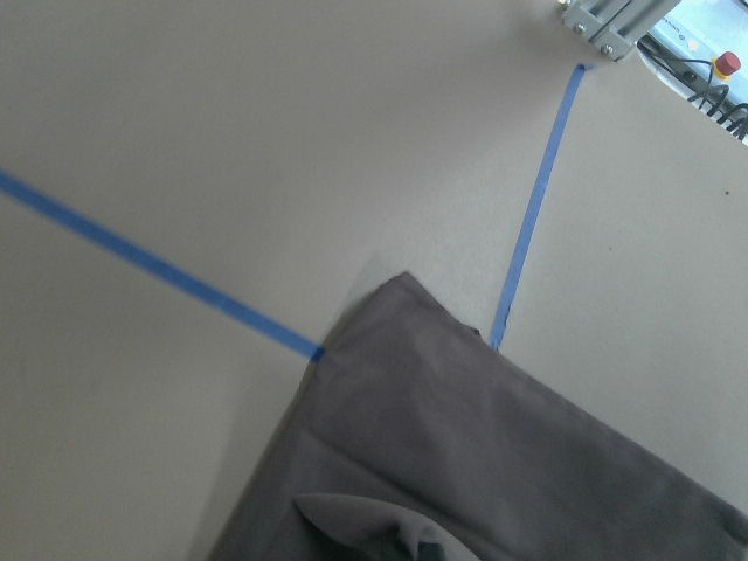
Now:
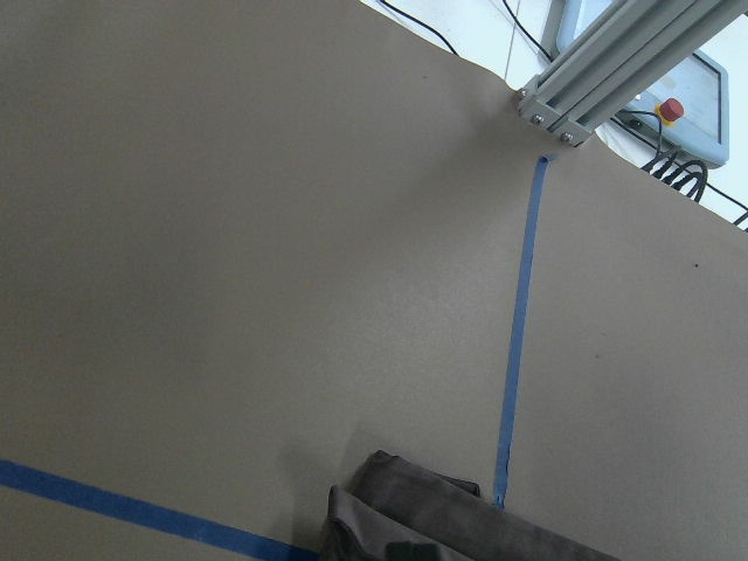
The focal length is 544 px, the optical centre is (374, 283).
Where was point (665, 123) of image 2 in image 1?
[720, 76]
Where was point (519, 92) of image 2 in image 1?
[564, 4]
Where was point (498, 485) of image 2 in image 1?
[495, 333]
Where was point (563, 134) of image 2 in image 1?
[604, 47]
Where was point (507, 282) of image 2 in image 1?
[529, 166]
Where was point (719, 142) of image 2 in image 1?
out of view
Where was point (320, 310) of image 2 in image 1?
[348, 152]
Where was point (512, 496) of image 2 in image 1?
[507, 344]
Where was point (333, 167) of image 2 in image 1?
[375, 38]
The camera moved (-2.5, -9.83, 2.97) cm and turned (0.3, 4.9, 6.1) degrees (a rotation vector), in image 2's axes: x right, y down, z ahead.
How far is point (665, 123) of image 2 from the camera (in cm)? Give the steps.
Same point in image 1: (720, 76)
Lens distortion: small
Without the rotation = (720, 76) rotated by (-0.3, -4.9, -6.1) degrees = (635, 57)
Parallax in y = 57 - 123 = -66 px
Pixels from centre = 57 - 283 = -226 px
Depth = (focal length × move down - pixels from centre × move ahead) / parallax = (544 × (-9.83) - (-226) × 2.97) / (-66) = (-5347.52 - (-671.22)) / (-66) = -4676.3 / (-66) = 70.9 cm
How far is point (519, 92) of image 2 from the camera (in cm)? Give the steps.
Same point in image 1: (564, 4)
Lens distortion: small
Without the rotation = (564, 4) rotated by (-0.3, -4.9, -6.1) degrees = (483, -2)
Parallax in y = -2 - 92 = -94 px
Pixels from centre = -2 - 283 = -285 px
Depth = (focal length × move down - pixels from centre × move ahead) / parallax = (544 × (-9.83) - (-285) × 2.97) / (-94) = (-5347.52 - (-846.45)) / (-94) = -4501.07 / (-94) = 47.9 cm
